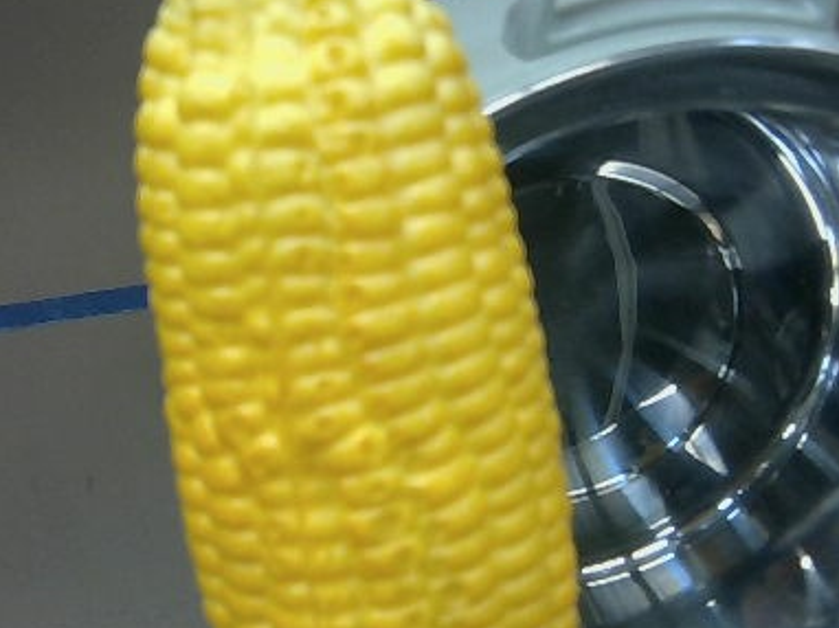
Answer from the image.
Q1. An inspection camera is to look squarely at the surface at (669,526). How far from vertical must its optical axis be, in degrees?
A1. 35

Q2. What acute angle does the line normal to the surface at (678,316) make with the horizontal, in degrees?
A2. 81

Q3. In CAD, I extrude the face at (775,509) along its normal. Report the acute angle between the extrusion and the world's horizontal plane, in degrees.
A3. 38

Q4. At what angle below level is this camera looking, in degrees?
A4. 64

